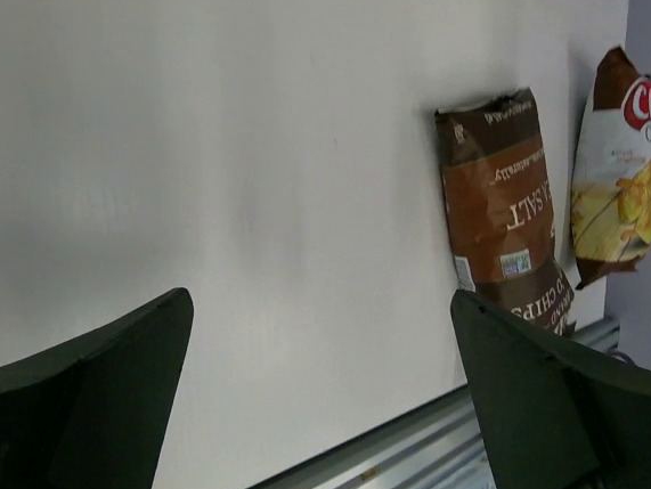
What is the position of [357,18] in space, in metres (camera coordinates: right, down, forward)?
(0.021, -0.150, 0.294)

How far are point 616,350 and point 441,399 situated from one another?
51.4cm

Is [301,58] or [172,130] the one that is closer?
[172,130]

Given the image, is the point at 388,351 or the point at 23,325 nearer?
the point at 23,325

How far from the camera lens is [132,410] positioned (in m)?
0.10

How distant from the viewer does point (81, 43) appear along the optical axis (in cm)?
19.2

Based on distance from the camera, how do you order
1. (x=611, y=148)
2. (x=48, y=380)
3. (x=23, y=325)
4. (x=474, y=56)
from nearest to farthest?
1. (x=48, y=380)
2. (x=23, y=325)
3. (x=474, y=56)
4. (x=611, y=148)

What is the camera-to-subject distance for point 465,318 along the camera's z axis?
137 mm

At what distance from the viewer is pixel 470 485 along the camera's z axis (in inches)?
17.63

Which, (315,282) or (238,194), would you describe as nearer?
(238,194)

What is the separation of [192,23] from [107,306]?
0.14m

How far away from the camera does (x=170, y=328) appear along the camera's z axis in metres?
0.13

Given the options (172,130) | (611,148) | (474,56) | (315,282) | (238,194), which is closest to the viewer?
(172,130)

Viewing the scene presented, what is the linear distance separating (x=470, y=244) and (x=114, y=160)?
0.27 m

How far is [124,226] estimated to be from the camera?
211 millimetres

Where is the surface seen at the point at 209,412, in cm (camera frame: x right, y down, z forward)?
(-6.5, 9.4, 24.9)

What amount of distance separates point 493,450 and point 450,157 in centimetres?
26.1

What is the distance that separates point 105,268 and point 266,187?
0.10 metres

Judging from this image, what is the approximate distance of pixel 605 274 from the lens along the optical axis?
1.743 ft

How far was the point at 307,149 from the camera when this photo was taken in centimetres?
27.7

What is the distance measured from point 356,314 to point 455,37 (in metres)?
0.24

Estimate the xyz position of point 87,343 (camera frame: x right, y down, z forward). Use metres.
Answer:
(-0.052, 0.022, 0.096)

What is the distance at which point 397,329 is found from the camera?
1.150ft
